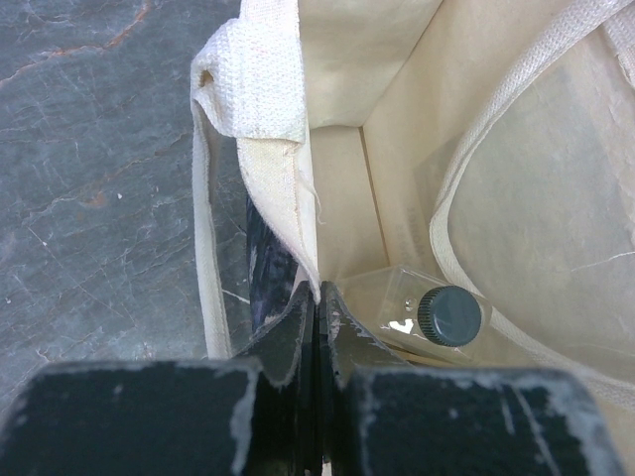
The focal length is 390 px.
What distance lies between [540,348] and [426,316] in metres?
0.083

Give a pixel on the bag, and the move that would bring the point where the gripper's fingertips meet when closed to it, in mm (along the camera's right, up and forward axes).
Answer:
(397, 119), offset (68, 124, 195)

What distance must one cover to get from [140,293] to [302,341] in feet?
0.989

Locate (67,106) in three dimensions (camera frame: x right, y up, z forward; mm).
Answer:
(-238, 122, 357)

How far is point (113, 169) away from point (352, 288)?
24.8cm

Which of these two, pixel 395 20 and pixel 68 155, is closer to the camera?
pixel 395 20

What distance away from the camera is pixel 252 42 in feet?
0.419

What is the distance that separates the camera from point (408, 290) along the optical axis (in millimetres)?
239

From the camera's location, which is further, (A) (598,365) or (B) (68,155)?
(B) (68,155)

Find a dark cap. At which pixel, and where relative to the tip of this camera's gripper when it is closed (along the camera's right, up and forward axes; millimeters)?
[448,315], offset (75, -26, 74)

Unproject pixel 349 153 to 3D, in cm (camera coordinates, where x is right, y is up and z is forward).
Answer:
(2.9, 9.2, 42.5)

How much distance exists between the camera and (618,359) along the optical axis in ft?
0.646

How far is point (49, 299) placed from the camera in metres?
0.325

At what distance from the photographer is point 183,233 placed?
0.364 metres

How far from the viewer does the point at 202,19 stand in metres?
0.408

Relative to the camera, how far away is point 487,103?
0.233 m

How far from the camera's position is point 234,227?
0.377 metres

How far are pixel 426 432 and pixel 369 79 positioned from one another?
1.097ft

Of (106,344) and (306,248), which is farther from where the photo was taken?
(106,344)
